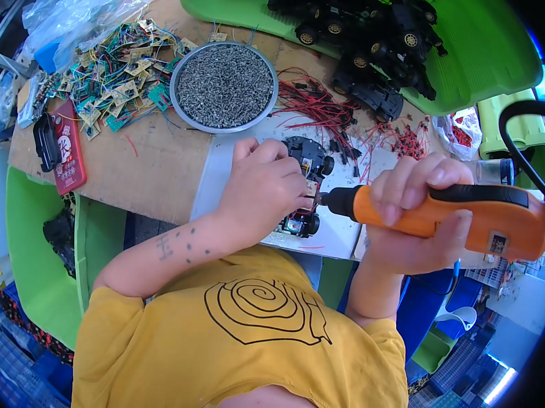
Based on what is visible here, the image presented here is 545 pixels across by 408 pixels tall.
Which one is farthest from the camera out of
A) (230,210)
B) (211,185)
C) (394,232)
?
(211,185)

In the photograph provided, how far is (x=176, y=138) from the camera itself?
0.904ft

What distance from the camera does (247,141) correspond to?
8.77 inches

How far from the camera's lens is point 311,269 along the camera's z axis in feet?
1.51

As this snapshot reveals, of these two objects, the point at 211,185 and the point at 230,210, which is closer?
the point at 230,210

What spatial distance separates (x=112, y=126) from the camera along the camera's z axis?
23.6cm

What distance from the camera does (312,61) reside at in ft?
1.00

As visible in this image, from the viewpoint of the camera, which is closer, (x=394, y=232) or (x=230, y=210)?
(x=394, y=232)

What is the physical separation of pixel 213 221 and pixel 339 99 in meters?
0.29

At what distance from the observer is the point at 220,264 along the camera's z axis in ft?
1.09

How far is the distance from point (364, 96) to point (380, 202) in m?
0.27

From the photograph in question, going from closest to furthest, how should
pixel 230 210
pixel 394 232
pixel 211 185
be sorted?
pixel 394 232 → pixel 230 210 → pixel 211 185

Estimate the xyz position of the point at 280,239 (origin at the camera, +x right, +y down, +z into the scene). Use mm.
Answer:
(13, 55, 325)

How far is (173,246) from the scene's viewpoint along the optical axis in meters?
0.21

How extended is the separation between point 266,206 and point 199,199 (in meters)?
0.14

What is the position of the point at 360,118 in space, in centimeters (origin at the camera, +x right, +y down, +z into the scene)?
(16.7, -15.5, 34.0)

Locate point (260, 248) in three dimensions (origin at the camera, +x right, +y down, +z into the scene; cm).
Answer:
(-2.2, 8.5, 39.2)

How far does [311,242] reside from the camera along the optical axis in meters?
0.34

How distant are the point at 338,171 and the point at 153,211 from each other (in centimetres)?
30.2

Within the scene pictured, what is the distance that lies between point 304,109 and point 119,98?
29.0cm

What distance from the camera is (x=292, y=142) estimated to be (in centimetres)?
30.2

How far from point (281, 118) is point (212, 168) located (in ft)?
0.43
